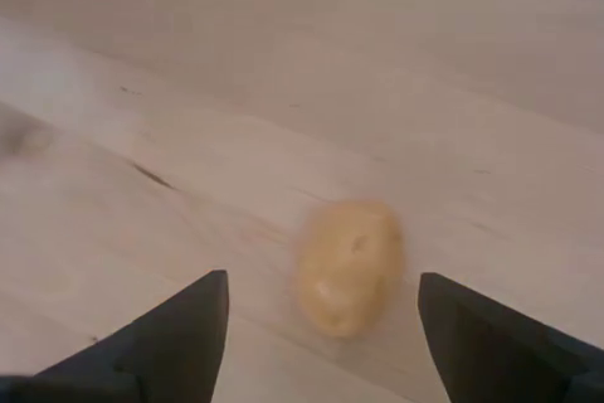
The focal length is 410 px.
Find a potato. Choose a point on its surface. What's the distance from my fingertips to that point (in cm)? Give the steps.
Where the fingertips would meet: at (334, 288), depth ≈ 10.9 cm
Potato: at (347, 268), depth ≈ 16.3 cm
Forward = object depth - fingertip depth = 16.3 - 10.9 = 5.4 cm
Right of the fingertips ≈ 1.1 cm
Down from the fingertips ≈ 0.2 cm
Straight-line distance = sqrt(forward^2 + right^2 + down^2) = sqrt(5.4^2 + 1.1^2 + 0.2^2) = 5.5 cm
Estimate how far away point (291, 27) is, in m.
0.212
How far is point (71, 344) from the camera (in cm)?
21.6
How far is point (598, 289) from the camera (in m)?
0.173
